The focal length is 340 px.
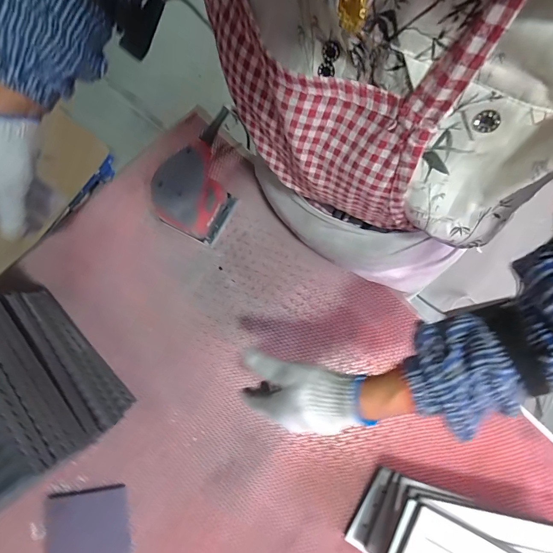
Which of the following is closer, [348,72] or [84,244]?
[348,72]

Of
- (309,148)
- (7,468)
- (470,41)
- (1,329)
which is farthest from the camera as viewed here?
(1,329)

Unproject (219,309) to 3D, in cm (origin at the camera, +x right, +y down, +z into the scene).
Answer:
(-9.7, 5.6, 58.3)

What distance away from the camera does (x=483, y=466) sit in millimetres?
535

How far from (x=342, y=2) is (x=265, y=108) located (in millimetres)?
103

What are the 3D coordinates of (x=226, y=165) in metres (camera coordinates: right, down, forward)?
(-0.091, -0.204, 0.625)

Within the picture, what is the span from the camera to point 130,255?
2.016 ft

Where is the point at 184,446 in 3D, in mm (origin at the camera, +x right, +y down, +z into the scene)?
(-145, 270, 541)

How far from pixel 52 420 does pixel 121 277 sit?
0.267 meters

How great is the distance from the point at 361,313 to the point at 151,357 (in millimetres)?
361

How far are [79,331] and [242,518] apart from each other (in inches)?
15.56

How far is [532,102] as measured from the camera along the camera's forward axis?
167mm

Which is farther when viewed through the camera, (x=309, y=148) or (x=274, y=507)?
(x=274, y=507)

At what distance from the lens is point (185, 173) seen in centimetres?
49.4

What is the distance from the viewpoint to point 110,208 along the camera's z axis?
619 mm

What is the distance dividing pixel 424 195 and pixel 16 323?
0.532 metres

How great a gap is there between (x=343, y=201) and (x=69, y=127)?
47.63 inches

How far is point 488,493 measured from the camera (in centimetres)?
52.0

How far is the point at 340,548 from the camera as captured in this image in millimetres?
512

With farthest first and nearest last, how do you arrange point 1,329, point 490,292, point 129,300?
point 490,292, point 129,300, point 1,329

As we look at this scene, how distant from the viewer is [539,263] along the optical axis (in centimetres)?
24.9

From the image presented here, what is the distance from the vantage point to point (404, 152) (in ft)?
0.688

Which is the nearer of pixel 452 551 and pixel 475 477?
pixel 452 551
